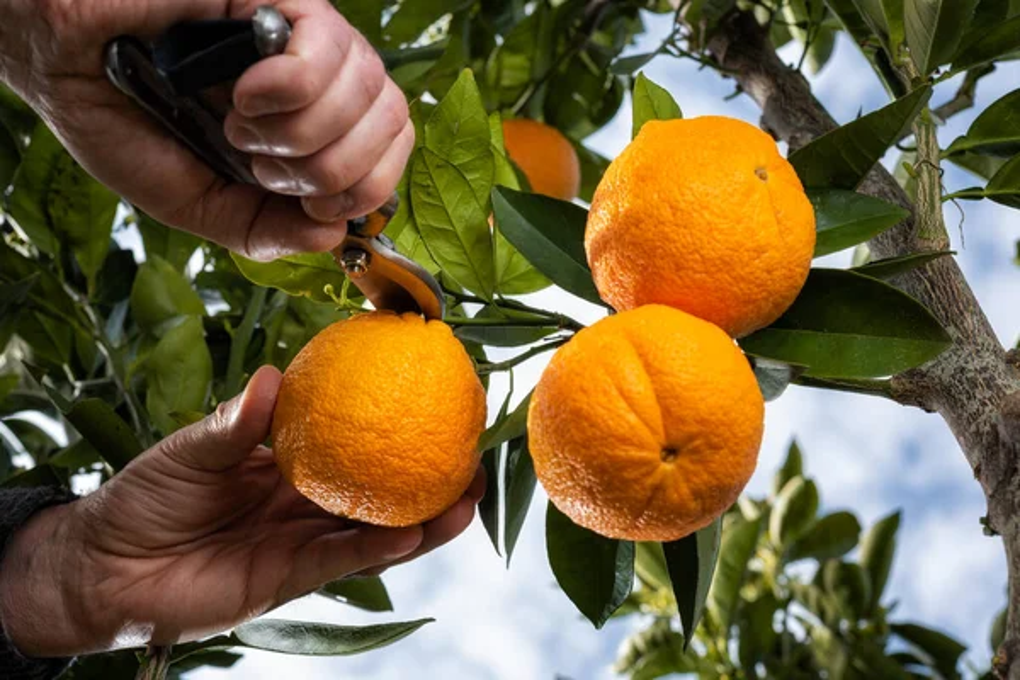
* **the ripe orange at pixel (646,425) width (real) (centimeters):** 8
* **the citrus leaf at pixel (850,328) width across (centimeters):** 4
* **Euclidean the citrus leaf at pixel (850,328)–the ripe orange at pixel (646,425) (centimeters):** 10
